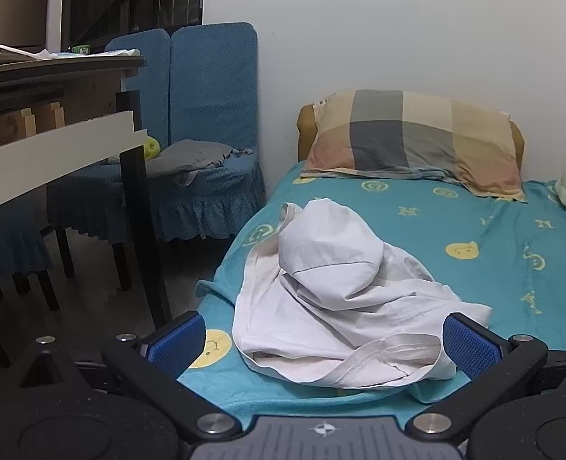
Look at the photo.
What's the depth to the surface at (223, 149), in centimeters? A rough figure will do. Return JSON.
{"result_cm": 132}
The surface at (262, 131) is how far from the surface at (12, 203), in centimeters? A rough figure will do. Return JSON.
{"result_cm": 100}
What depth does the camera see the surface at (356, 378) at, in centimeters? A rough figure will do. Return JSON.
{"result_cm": 34}
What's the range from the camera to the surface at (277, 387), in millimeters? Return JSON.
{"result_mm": 363}
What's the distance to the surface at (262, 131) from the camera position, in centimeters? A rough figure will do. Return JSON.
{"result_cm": 150}
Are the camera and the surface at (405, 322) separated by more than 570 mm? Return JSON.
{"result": false}
